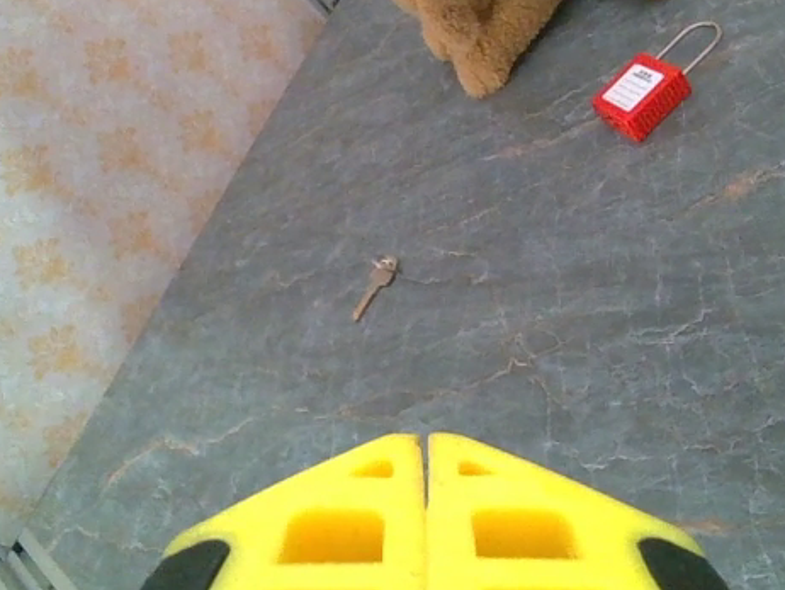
If the camera photo were rotated 360 degrees, which side of the lock would the small key near (383, 274) appear on: right or left?
left
If a vertical line is drawn on the image halfway between the lock and the small key near (383, 274), is the lock to its right or left?
right
